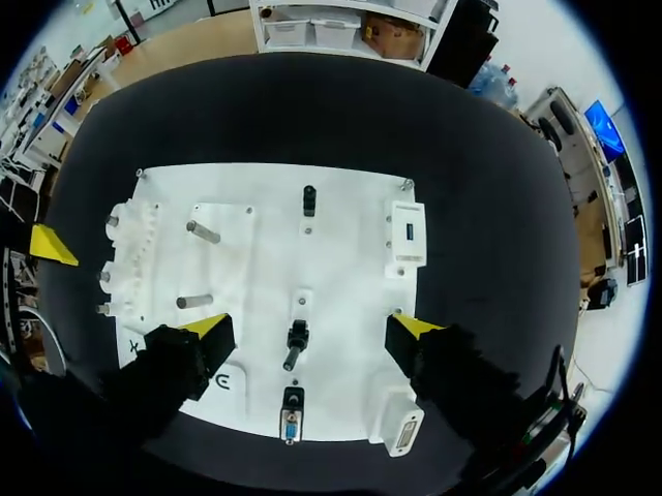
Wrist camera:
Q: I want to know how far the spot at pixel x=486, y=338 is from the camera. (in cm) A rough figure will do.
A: 17
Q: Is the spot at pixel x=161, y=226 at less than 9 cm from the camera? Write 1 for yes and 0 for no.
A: 0
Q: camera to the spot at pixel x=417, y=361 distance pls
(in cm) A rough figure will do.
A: 7
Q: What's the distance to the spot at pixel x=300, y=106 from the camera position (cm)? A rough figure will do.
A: 21
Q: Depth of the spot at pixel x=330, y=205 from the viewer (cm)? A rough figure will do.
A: 18
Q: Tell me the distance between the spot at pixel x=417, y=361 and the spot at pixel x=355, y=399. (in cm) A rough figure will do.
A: 12
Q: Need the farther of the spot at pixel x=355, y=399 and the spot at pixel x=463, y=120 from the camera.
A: spot at pixel x=463, y=120
